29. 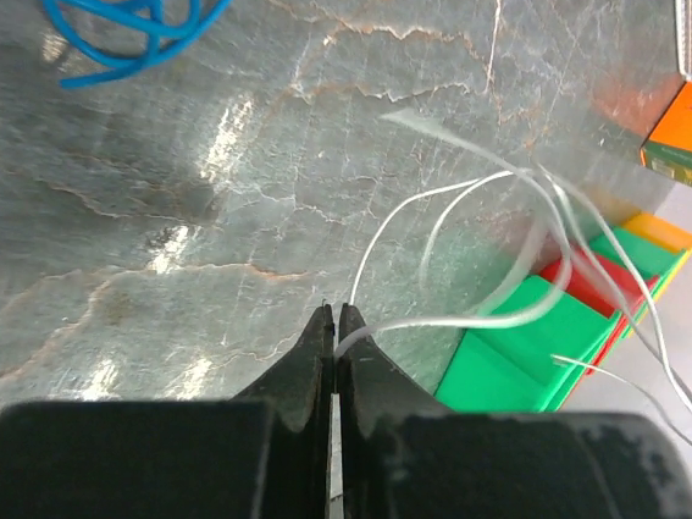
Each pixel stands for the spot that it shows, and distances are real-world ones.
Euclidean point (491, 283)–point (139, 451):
36 cm
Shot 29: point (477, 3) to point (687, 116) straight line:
39 cm
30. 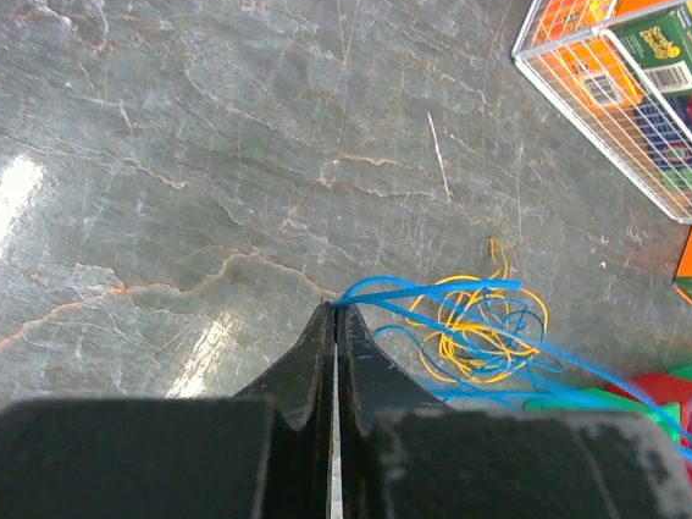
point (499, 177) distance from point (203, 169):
24 cm
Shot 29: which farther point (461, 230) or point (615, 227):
point (615, 227)
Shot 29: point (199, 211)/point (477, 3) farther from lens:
point (477, 3)
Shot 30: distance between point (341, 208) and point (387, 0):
15 cm
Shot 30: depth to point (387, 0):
33 cm
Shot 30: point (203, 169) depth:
28 cm
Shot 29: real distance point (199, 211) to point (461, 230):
17 cm
